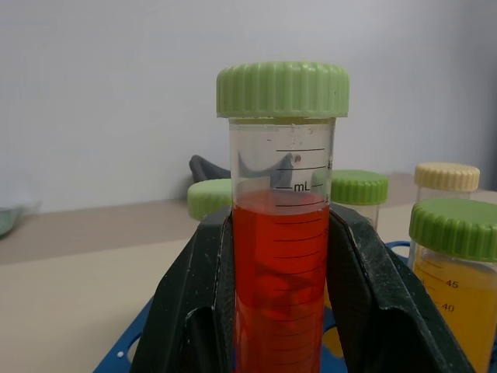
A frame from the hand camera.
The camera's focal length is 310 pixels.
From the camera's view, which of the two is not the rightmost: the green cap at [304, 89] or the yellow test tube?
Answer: the green cap
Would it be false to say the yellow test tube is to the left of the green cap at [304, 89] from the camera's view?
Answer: yes
